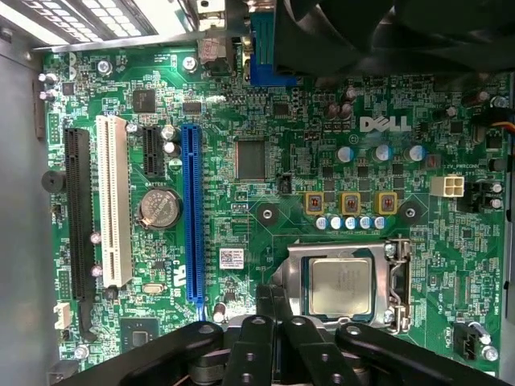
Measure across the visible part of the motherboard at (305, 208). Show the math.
True size ≈ 24.5 cm
Edges: (49, 205), (504, 212)
Apparent size = sqrt((504 - 49)^2 + (212 - 205)^2) = 455 px
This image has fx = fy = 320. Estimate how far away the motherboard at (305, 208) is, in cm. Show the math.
Distance from the camera = focal length * true size / apparent size = 320 * 24.5 / 455 = 17.2 cm
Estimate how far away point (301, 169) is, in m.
0.169
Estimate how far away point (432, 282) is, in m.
0.171
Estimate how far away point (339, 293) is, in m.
0.166
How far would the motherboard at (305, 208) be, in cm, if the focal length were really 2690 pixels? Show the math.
Distance from the camera = focal length * true size / apparent size = 2690 * 24.5 / 455 = 144.8 cm
